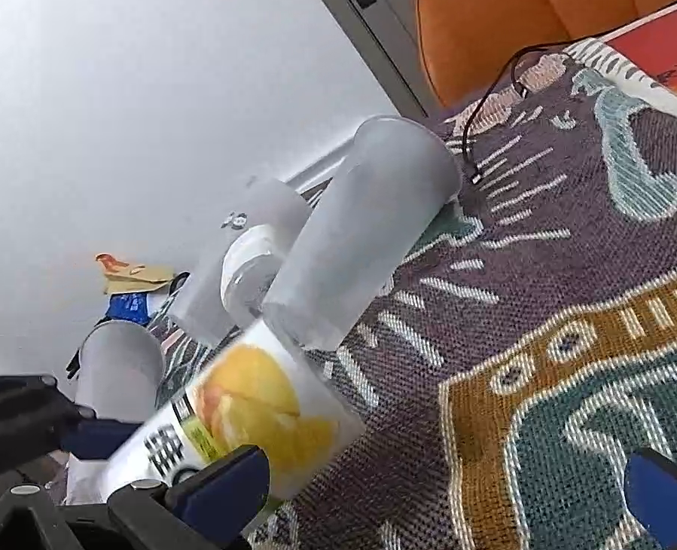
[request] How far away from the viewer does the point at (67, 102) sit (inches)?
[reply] about 72.0 inches
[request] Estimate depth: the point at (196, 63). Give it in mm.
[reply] about 1759 millimetres
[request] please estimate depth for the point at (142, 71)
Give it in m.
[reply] about 1.779 metres
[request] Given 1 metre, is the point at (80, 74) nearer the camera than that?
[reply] no
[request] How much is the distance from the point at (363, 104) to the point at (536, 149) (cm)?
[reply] about 147.6 centimetres
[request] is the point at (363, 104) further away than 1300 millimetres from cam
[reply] yes
